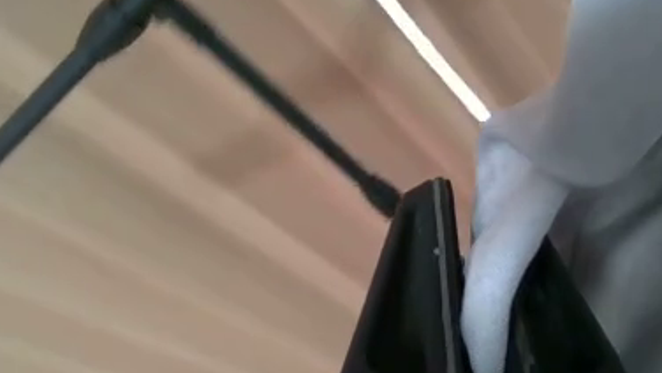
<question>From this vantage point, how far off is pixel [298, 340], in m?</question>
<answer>1.237</answer>
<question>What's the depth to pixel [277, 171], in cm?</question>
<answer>94.5</answer>
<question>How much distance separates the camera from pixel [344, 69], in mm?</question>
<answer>862</answer>
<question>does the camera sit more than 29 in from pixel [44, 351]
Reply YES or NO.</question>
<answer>YES</answer>
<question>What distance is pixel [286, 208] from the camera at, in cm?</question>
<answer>98.1</answer>
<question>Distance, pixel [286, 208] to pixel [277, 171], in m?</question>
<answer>0.071</answer>
